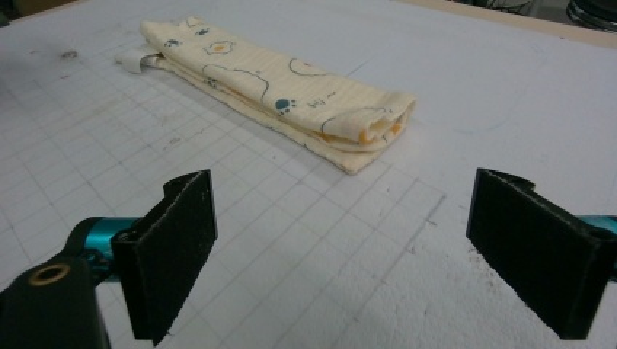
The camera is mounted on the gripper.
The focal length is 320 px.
Is the separation between the spot at (175, 285) and the camera under 3.2 cm? no
What's the depth of the spot at (140, 181) in this frame? 21.7 cm
Please report how much more distance separates the camera from the spot at (415, 31) than from the spot at (464, 147). 12.7 cm
Need depth of the spot at (53, 93) from the camera. 30.7 cm
How far does the spot at (232, 39) lie from the point of view of this shot? 31.0 cm
how far between the spot at (53, 93) and the spot at (232, 39) 18.3 cm
